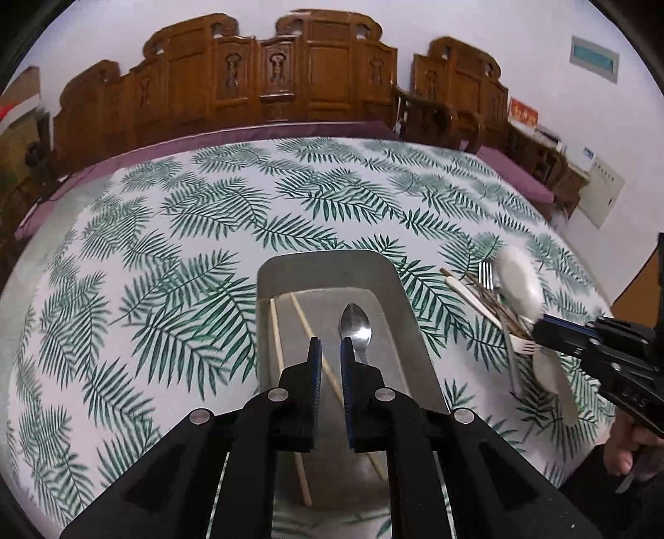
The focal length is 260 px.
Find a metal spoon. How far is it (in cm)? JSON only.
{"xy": [353, 324], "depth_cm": 22.4}
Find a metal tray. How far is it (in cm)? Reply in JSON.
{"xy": [326, 279], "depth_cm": 25.9}
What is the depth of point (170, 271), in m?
0.272
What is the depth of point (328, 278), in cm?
25.9
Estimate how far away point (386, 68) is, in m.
0.935
